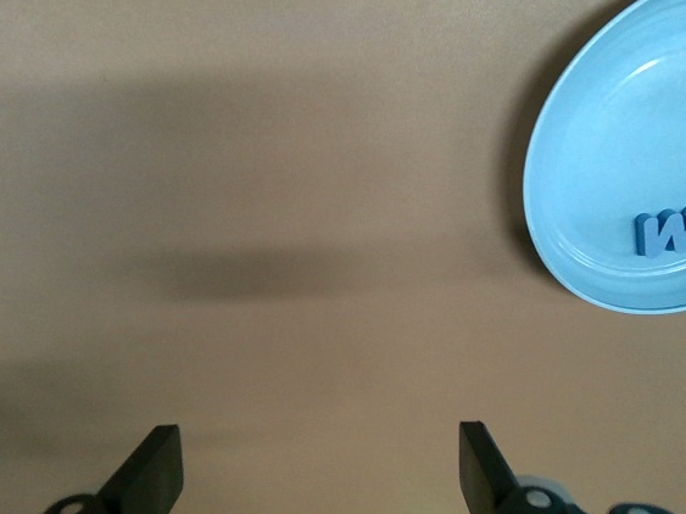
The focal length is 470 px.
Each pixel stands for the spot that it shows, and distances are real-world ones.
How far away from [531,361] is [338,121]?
0.222m

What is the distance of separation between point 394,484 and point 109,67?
367 mm

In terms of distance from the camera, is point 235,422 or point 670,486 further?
point 670,486

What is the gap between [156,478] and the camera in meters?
0.130

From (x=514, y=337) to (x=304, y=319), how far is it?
0.151m

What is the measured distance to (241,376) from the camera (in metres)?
0.344

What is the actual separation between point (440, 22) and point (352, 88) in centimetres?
5.8

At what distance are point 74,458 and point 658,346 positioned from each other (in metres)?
0.457

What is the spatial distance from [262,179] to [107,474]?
0.283 m

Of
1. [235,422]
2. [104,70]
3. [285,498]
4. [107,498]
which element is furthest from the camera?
[285,498]

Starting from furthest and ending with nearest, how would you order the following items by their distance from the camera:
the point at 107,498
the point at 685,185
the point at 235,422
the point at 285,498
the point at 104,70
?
the point at 285,498
the point at 235,422
the point at 685,185
the point at 104,70
the point at 107,498

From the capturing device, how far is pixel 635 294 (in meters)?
0.305

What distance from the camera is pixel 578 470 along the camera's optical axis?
1.284 ft

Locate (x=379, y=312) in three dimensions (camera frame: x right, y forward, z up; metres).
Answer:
(0.025, 0.323, -0.038)

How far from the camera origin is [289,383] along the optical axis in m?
0.347

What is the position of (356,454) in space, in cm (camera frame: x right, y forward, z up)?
(1.1, 37.9, -16.0)

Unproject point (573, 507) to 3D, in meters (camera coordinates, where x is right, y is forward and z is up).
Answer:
(0.051, 0.102, -0.055)

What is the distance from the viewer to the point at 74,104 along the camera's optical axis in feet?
0.867

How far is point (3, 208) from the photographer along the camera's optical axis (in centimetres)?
28.8

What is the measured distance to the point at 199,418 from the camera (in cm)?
35.9

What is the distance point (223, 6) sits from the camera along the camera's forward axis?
0.245 meters

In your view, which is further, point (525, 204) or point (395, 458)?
point (395, 458)

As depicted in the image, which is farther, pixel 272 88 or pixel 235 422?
pixel 235 422
